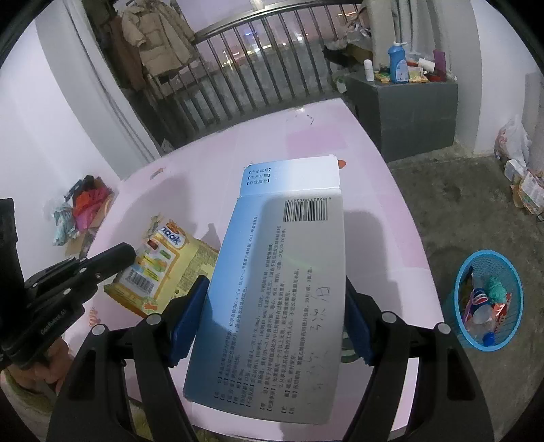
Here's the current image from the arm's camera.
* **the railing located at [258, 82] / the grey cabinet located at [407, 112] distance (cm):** 165.1
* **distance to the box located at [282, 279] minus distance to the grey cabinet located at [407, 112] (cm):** -58.0
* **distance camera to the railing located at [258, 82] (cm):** 179.6
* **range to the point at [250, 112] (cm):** 201.5
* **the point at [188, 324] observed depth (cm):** 8.5
